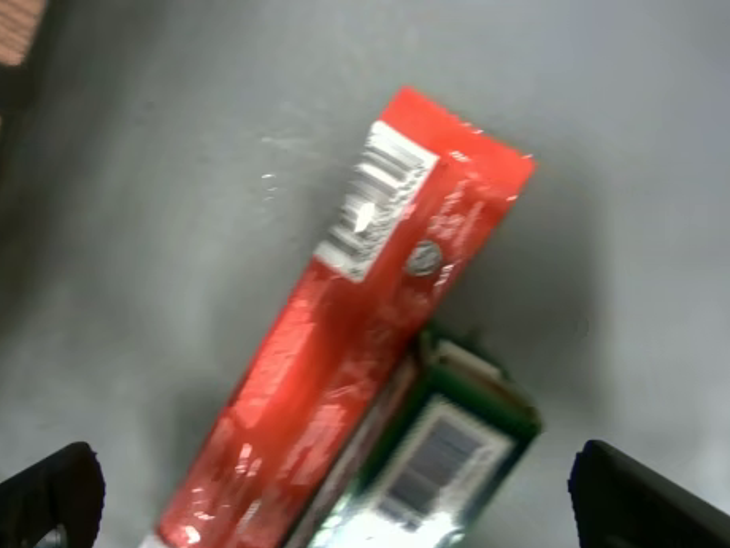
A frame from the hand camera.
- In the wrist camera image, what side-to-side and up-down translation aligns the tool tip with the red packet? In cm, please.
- Just 2.4 cm right and 4.3 cm up.
